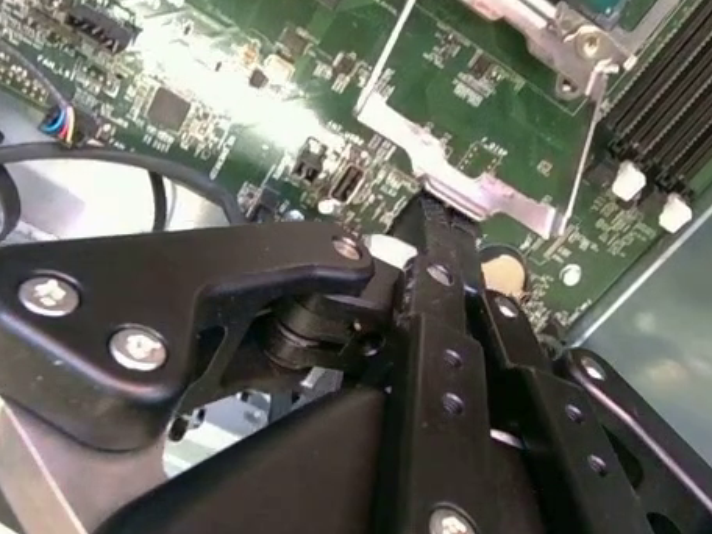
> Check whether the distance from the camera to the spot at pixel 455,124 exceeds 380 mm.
no
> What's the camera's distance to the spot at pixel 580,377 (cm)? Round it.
approximately 11 cm
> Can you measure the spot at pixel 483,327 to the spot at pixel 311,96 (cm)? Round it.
approximately 10 cm
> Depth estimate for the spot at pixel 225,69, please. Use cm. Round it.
approximately 19 cm
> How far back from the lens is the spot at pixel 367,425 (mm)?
approximately 81 mm
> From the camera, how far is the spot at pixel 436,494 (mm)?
approximately 66 mm
